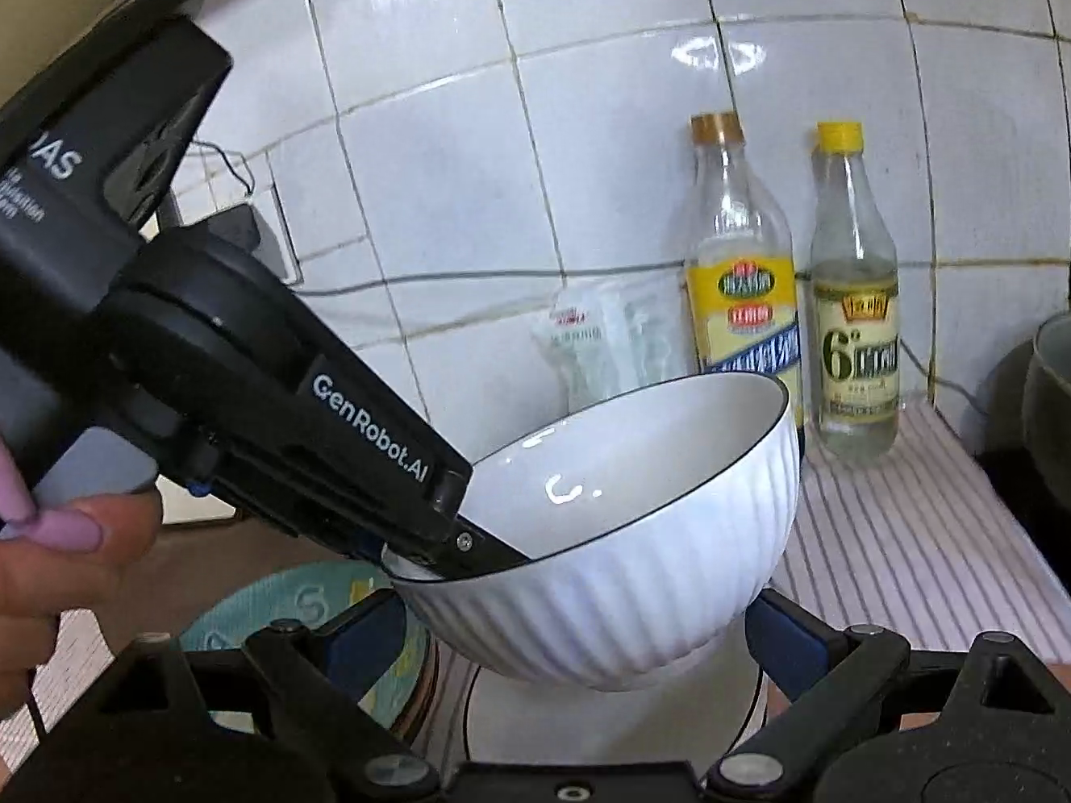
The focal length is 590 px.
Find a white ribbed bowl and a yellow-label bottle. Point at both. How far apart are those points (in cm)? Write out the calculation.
White ribbed bowl: at (683, 515), depth ≈ 10.8 cm
Yellow-label bottle: at (736, 243), depth ≈ 37.9 cm
Offset across the image ≈ 18.8 cm
Depth offset = 37.9 - 10.8 = 27.1 cm
Distance = √(offset across the image² + depth offset²) = √(18.8² + 27.1²) = 33.0 cm
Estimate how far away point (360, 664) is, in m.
0.110
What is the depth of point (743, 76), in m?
0.360
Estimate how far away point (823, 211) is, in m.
0.380
